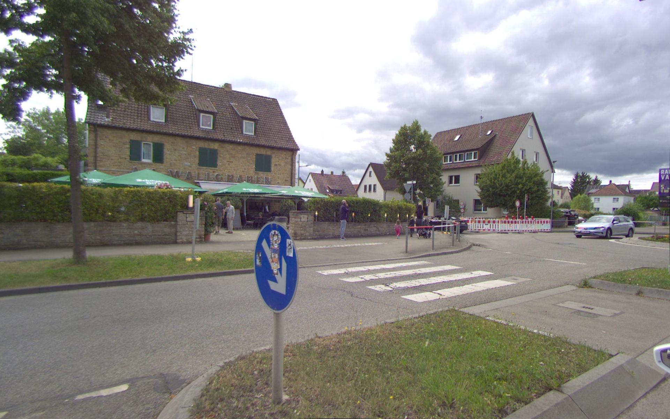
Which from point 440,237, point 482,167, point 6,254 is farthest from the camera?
point 482,167

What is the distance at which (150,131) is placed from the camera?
2459cm

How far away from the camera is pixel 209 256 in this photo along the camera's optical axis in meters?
9.45

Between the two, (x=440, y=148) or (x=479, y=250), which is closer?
(x=479, y=250)

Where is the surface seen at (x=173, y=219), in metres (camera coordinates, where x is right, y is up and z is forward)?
(-6.34, -0.27, 13.29)

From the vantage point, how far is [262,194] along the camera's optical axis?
85.3ft

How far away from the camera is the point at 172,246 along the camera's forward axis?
11.7 m

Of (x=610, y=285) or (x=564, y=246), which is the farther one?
(x=564, y=246)

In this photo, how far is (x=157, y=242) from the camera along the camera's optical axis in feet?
41.2

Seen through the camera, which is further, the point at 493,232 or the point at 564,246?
the point at 493,232

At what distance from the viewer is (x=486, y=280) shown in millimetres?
7481

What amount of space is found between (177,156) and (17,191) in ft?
50.5

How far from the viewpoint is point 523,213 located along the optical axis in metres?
28.1

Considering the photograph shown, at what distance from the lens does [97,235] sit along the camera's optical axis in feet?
39.2

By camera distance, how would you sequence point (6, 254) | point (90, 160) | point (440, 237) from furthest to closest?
point (90, 160), point (440, 237), point (6, 254)

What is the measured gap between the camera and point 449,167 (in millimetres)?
43869

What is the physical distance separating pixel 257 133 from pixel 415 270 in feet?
78.5

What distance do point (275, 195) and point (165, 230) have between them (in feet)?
45.0

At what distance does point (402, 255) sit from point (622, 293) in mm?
5871

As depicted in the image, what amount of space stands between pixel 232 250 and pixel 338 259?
143 inches

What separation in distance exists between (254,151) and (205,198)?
15.4 m

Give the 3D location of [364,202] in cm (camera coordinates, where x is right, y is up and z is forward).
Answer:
(141, 48, 1816)

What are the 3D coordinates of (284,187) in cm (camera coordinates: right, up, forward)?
(-384, 170, 2506)
